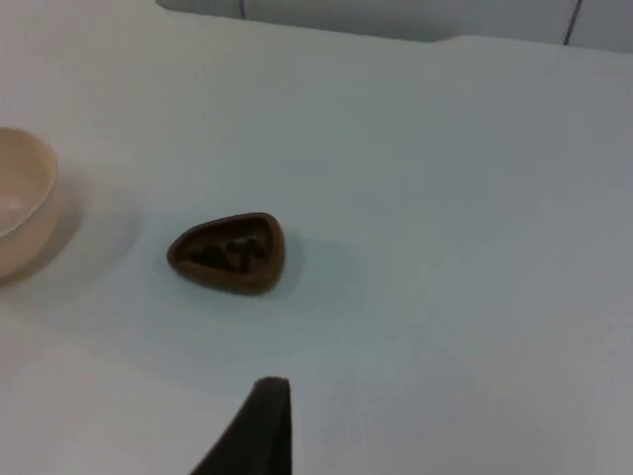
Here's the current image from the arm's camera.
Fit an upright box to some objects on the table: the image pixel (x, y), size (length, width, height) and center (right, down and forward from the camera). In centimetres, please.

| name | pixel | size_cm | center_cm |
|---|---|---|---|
| small brown wooden bowl | [238, 253] | [9.1, 6.8, 2.7] | [-7.2, 1.9, 48.7] |

